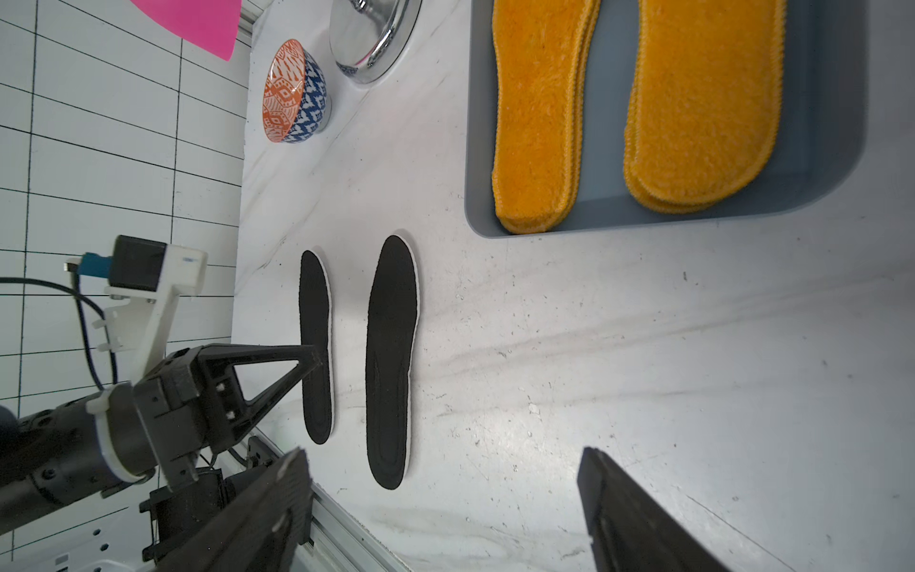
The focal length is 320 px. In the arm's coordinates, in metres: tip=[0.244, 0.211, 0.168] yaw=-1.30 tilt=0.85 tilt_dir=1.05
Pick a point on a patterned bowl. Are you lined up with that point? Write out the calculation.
Patterned bowl: pixel (297, 116)
Spot straight below the gripper: (591, 387)
Gap right in the image ≈ -0.306 m
Gap up in the image ≈ 0.269 m
Image right, in the arm's axes = (cos(yaw), sin(yaw)) = (cos(-1.30), sin(-1.30)) = (0.267, -0.964)
Image up, in the arm's axes = (-sin(yaw), cos(yaw)) = (0.964, 0.267)
Move = gap right × image right + gap up × image up = -0.306 × (0.267, -0.964) + 0.269 × (0.964, 0.267) = (0.178, 0.367) m
New position = tip + move = (0.244, 0.211) + (0.178, 0.367) = (0.422, 0.578) m
Length of the move = √(0.178² + 0.367²) = 0.408 m
Lined up (within 0.02 m)? 0.408 ≥ 0.02, so no
